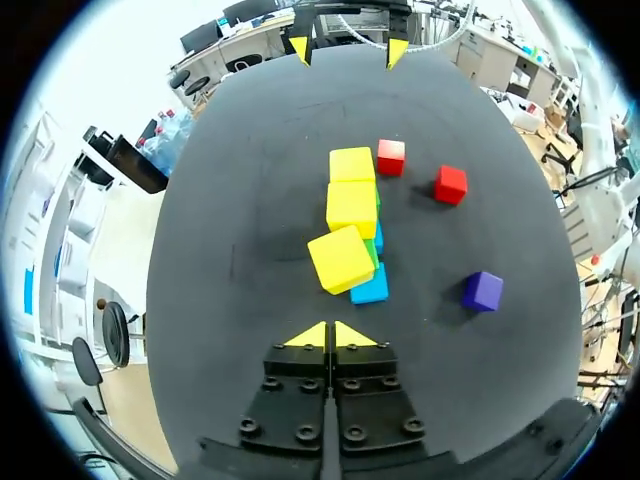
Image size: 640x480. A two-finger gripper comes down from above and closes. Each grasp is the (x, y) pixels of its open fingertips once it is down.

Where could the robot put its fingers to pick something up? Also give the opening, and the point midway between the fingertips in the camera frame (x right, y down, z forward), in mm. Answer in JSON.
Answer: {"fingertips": [[369, 160], [411, 165]], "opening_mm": 52, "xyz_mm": [73, -100, 234]}

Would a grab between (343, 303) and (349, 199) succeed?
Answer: No

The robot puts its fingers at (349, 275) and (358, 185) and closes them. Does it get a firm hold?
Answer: No

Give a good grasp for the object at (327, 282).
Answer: [[320, 228], [390, 224]]

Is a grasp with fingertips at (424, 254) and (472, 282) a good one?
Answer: No

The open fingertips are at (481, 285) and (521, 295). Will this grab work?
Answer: No

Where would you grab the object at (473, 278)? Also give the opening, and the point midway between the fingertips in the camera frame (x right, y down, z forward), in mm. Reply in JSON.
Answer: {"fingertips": [[453, 284], [499, 304]], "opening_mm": 64, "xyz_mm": [149, 51, 169]}

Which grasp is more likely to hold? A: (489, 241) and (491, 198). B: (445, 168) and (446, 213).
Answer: B

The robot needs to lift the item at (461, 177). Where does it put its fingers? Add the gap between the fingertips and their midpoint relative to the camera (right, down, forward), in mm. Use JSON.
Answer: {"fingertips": [[426, 183], [467, 195]], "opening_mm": 54, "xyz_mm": [137, -64, 211]}

